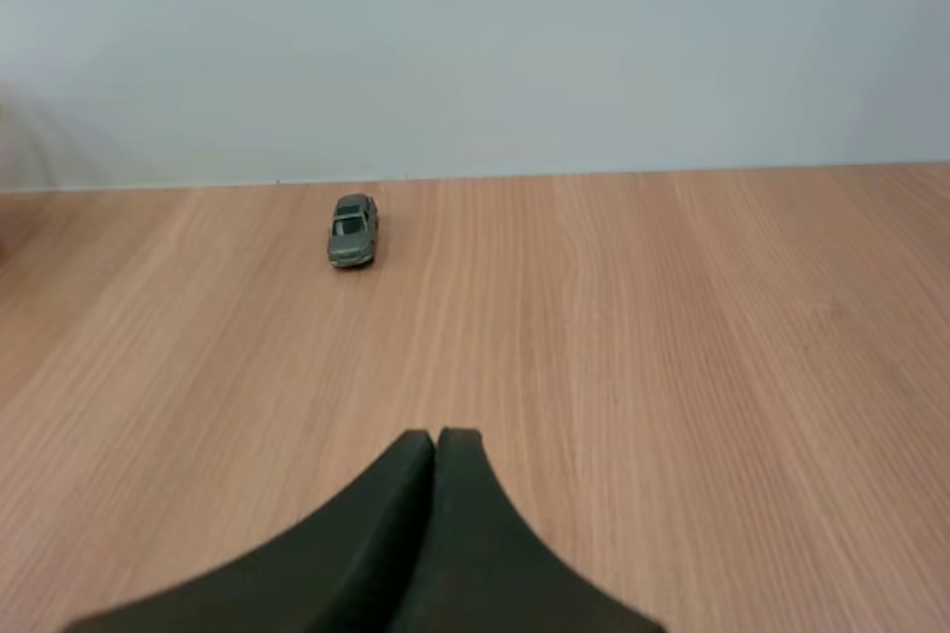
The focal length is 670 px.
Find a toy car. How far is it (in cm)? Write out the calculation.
Location: (353, 229)
Endpoints: (329, 230), (377, 230)
Span in the image = 377 - 329 = 48 px
True span ~ 2.9 cm
Distance = focal length * true span / span in the image = 670 * 2.9 / 48 = 40.5 cm
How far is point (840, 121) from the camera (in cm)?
46.1
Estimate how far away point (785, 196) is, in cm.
44.5
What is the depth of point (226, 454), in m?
0.28
